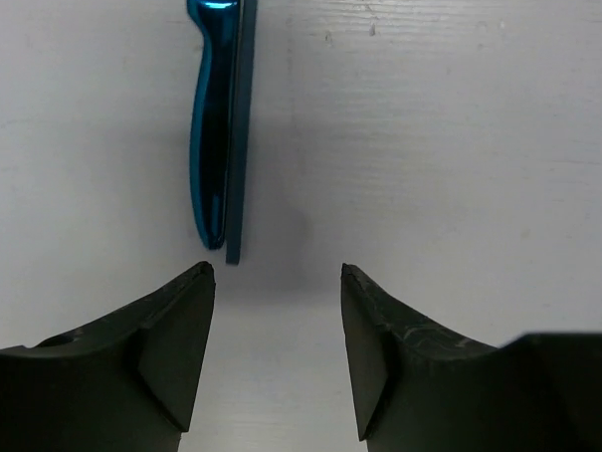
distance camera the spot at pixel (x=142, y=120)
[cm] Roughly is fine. 16
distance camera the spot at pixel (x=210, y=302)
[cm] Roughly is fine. 14
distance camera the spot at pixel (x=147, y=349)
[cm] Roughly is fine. 8
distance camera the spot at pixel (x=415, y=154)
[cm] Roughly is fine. 17
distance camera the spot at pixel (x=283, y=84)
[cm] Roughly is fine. 16
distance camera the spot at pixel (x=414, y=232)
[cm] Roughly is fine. 19
